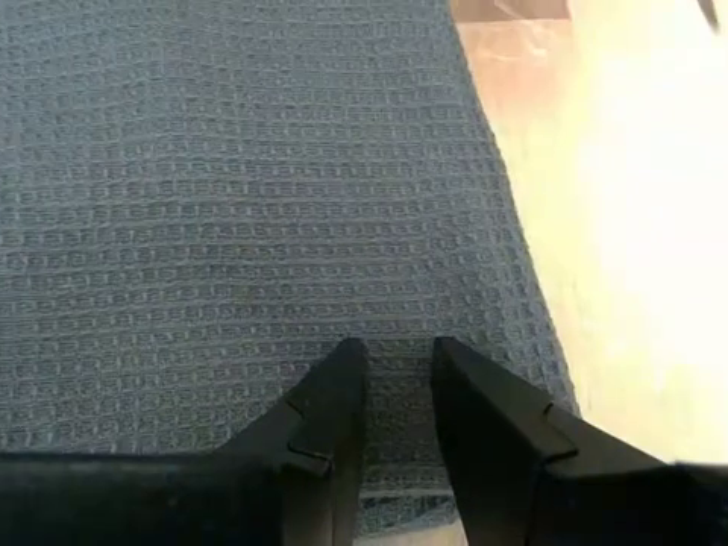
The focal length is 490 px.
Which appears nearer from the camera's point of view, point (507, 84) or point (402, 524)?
point (402, 524)

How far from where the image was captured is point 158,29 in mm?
125

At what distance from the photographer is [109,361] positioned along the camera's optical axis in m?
0.097

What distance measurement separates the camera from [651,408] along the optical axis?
123mm

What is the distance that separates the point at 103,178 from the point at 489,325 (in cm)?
9.3

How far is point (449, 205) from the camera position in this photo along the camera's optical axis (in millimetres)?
117

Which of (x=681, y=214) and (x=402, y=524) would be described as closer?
(x=402, y=524)

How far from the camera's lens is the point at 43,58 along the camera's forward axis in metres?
0.120

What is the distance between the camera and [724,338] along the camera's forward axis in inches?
5.15

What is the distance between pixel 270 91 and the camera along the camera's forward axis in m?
0.123

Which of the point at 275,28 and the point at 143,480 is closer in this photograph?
the point at 143,480

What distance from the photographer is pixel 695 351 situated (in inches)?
5.08

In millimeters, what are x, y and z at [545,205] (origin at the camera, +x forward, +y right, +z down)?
(141, 51, -19)

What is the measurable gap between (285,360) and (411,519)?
42 mm

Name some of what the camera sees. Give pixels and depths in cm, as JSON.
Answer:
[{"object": "waffle weave", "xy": [153, 197], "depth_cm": 11.0}]

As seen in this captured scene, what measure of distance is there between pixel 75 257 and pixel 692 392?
5.91 inches

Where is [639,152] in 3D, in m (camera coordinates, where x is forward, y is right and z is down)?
(0.150, 0.081, -0.036)

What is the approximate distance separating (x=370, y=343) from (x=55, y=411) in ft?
0.212
